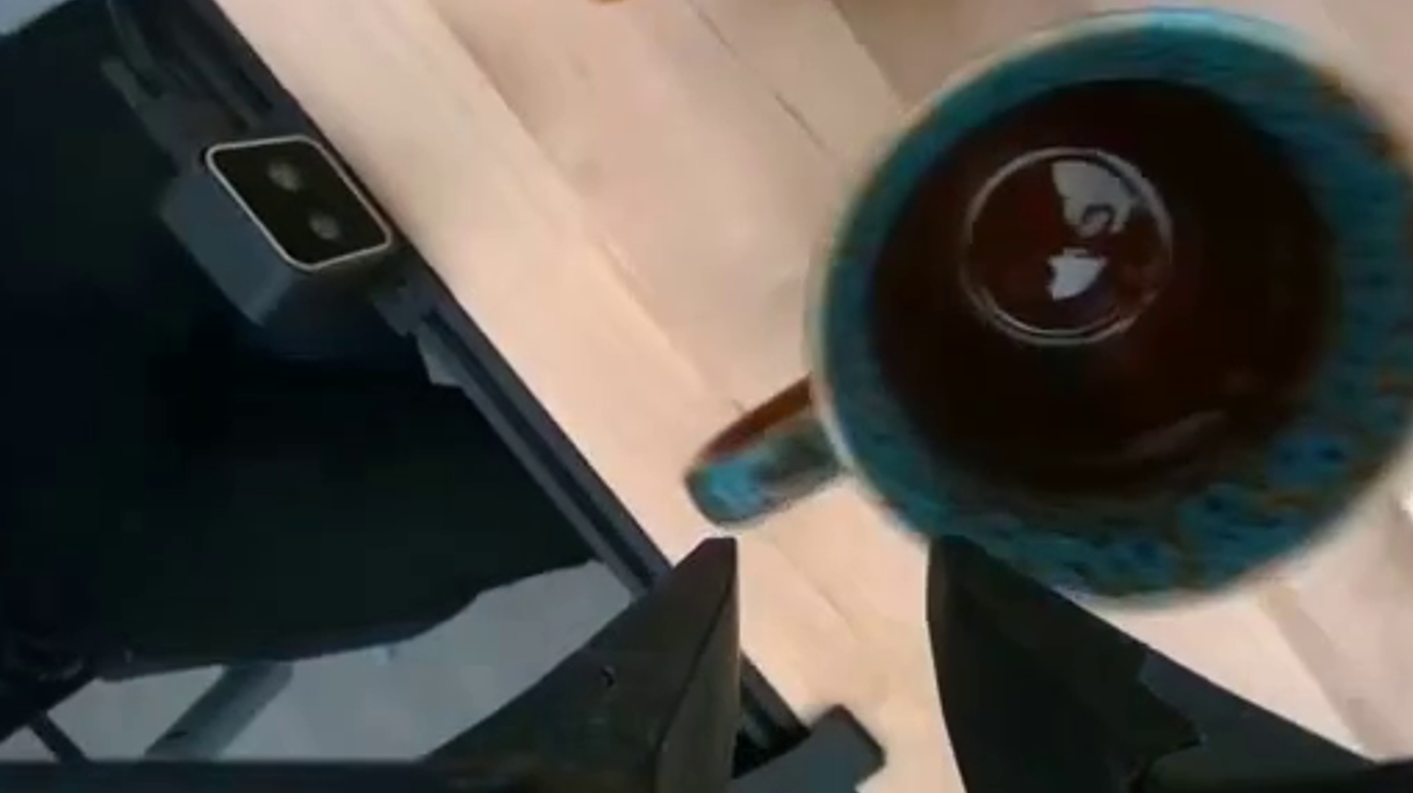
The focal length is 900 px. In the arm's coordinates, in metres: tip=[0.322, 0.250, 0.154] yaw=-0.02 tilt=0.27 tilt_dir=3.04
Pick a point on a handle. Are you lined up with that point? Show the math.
Handle: pixel (768, 461)
Where the gripper would land: (914, 384)
Offset right in the picture ≈ -0.026 m
Offset up in the picture ≈ -0.013 m
Picture right, in the arm's axes = (cos(yaw), sin(yaw)) = (cos(-0.02), sin(-0.02)) = (1.000, -0.020)
Picture up, in the arm's axes = (-sin(yaw), cos(yaw)) = (0.020, 1.000)
Move = offset right × picture right + offset up × picture up = -0.026 × (1.000, -0.020) + (-0.013) × (0.020, 1.000) = (-0.026, -0.012) m
New position = tip + move = (0.322, 0.250) + (-0.026, -0.012) = (0.296, 0.238) m
Distance to move = √((-0.026)² + (-0.012)²) = 0.029 m
Lined up (within 0.02 m)? 0.029 ≥ 0.02, so no
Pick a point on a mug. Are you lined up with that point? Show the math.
Mug: pixel (1131, 309)
Where the gripper would land: (914, 384)
Offset right in the picture ≈ 0.049 m
Offset up in the picture ≈ 0.003 m
Picture right, in the arm's axes = (cos(yaw), sin(yaw)) = (cos(-0.02), sin(-0.02)) = (1.000, -0.020)
Picture up, in the arm's axes = (-sin(yaw), cos(yaw)) = (0.020, 1.000)
Move = offset right × picture right + offset up × picture up = 0.049 × (1.000, -0.020) + 0.003 × (0.020, 1.000) = (0.049, 0.002) m
New position = tip + move = (0.322, 0.250) + (0.049, 0.002) = (0.371, 0.252) m
Distance to move = √(0.049² + 0.002²) = 0.049 m
Lined up (within 0.02 m)? 0.049 ≥ 0.02, so no
